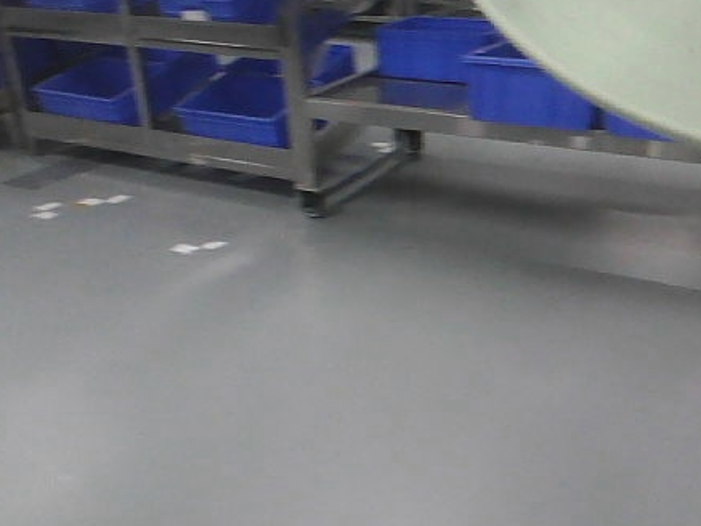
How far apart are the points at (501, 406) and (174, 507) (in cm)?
65.6
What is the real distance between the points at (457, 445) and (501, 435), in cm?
9.0
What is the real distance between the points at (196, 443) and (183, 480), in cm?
9.8
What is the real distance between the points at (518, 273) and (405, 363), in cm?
47.5
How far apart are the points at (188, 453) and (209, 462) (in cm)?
5.5
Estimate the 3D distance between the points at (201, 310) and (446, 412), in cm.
70.5
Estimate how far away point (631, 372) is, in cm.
169.0
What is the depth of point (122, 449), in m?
1.494
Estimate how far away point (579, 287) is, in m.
2.055
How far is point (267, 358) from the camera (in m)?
1.783
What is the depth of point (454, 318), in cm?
194.7
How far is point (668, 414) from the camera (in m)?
1.567
